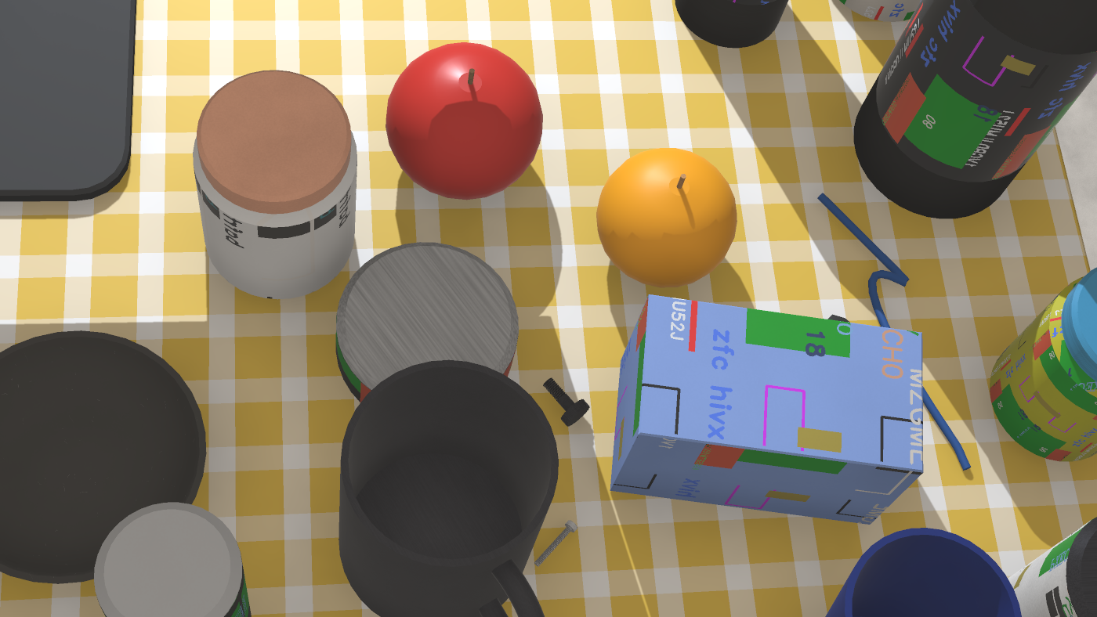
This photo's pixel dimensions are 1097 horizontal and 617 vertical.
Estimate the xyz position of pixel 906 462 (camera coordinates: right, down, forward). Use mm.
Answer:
(156, 67, 703)

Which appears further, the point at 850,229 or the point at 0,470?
the point at 850,229

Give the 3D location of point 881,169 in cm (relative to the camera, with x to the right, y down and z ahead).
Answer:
(17.2, -7.2, 83.9)

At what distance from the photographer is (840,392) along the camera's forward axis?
713 millimetres

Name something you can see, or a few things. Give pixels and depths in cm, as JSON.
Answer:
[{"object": "bolt", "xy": [556, 542], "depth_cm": 74.5}]

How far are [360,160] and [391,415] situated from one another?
180mm

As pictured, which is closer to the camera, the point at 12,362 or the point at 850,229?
the point at 12,362

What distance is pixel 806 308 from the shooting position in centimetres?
81.7

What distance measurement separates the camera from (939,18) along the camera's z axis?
744 mm

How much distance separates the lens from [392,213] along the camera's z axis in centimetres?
81.0

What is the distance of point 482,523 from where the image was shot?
74.4 cm

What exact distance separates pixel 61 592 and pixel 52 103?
245 mm

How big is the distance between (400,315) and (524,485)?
0.327 feet

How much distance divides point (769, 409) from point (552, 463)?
11.1 cm

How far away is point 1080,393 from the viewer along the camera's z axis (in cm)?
73.0

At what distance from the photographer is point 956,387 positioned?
0.808m

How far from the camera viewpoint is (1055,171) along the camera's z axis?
2.855 ft
